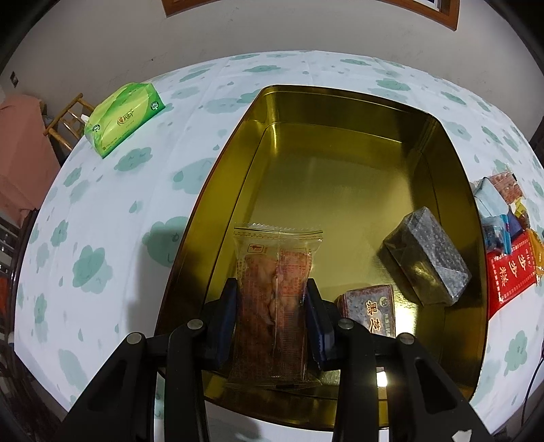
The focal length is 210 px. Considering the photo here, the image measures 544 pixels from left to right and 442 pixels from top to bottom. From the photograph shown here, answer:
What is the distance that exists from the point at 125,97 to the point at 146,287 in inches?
11.62

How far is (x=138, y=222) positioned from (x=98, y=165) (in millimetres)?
186

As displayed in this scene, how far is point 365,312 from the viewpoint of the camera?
0.321 feet

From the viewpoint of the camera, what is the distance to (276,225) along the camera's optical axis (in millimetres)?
155

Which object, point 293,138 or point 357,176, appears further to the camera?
point 293,138

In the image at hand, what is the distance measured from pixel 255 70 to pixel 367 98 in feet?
0.84

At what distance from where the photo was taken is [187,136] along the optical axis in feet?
0.72

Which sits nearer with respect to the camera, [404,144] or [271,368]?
[271,368]

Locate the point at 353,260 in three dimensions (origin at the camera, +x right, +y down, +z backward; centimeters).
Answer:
(5.7, 2.1, -13.7)

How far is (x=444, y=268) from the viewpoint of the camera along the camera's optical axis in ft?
0.30

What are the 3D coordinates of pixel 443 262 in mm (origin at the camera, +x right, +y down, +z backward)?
(101, 18, -92)

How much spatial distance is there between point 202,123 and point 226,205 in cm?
15.7

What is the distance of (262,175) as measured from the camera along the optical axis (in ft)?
0.58

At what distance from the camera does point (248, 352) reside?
0.318ft

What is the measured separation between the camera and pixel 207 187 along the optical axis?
4.55 inches

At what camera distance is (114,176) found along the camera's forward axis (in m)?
0.21

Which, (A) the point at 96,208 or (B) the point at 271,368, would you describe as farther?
(A) the point at 96,208

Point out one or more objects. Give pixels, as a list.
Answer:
- gold tin (452, 211)
- clear snack pack (275, 306)
